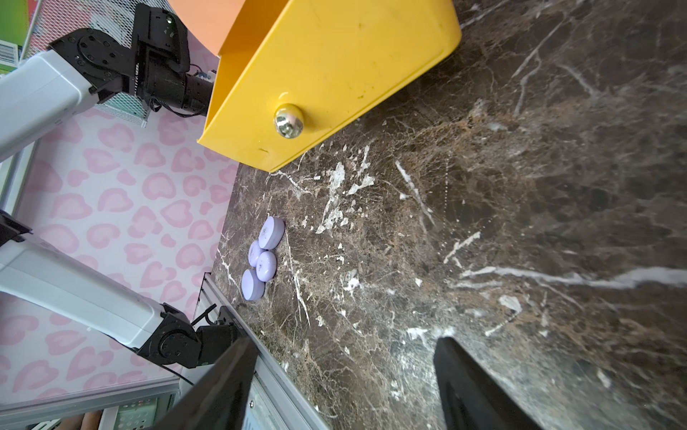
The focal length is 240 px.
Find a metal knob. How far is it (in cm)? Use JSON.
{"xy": [287, 115], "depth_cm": 17.1}
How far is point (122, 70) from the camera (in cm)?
34.4
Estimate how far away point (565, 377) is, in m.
0.146
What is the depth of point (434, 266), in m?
0.220
